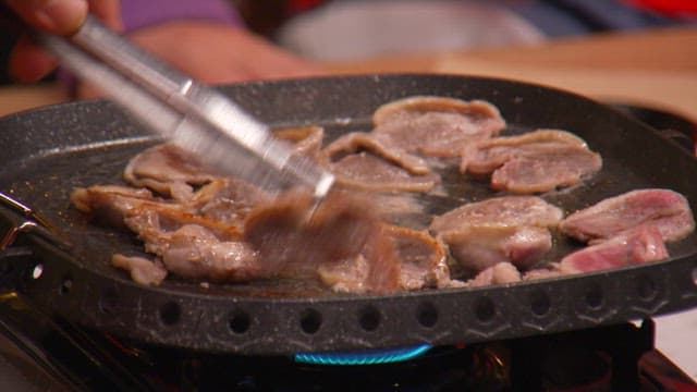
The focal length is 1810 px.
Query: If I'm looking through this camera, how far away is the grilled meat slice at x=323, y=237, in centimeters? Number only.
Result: 83.7
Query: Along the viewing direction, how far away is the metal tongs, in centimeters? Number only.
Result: 84.5
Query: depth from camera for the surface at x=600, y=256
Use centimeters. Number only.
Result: 88.1
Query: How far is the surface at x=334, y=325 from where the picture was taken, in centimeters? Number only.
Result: 75.6
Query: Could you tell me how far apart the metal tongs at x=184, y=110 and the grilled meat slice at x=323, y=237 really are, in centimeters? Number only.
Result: 8.9
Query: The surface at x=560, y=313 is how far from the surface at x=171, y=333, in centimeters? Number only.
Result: 16.5
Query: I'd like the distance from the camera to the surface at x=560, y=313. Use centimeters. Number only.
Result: 77.0
